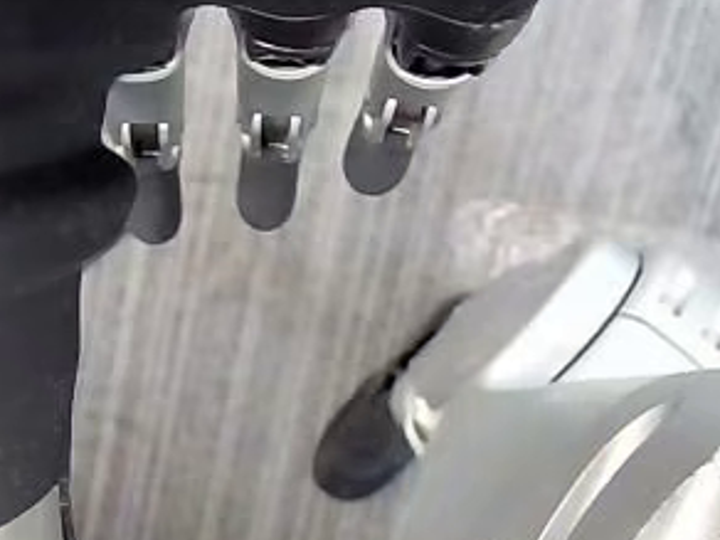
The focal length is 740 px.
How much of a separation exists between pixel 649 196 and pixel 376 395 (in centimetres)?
23.2

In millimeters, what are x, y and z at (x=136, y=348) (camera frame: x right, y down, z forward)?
(-188, 65, 612)

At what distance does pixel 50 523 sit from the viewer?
0.059m

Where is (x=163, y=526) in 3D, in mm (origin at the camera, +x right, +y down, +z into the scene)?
(-165, 221, 604)

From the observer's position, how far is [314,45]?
0.472 feet

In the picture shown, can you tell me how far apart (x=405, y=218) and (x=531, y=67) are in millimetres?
132

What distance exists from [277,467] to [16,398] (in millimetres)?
566

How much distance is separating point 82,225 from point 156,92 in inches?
3.73

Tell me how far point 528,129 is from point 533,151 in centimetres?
1.6

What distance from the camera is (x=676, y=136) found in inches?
23.39

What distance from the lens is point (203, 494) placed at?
603mm

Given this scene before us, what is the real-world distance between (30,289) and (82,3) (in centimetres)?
2.1

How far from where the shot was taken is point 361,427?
57.3 centimetres

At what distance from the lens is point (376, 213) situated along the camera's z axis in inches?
23.72

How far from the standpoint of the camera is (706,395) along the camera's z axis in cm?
14.8

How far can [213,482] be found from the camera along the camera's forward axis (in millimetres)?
603

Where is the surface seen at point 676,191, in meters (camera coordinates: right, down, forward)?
(0.211, -0.049, 0.593)

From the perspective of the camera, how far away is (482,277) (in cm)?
59.5
